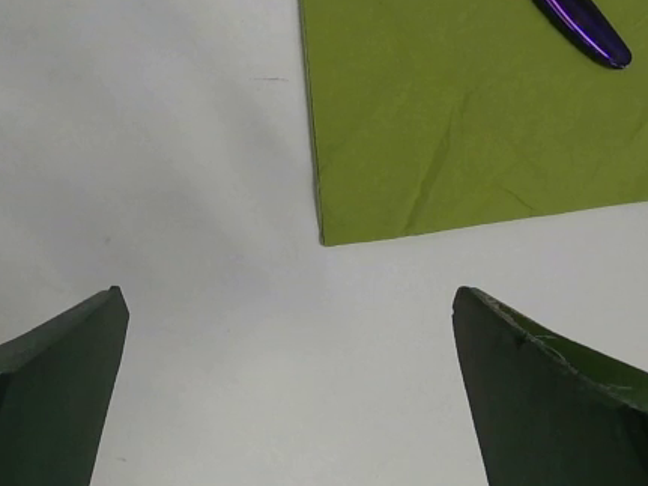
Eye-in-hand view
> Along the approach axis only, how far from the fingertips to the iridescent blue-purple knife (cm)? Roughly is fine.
14
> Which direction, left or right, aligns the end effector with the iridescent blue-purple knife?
right
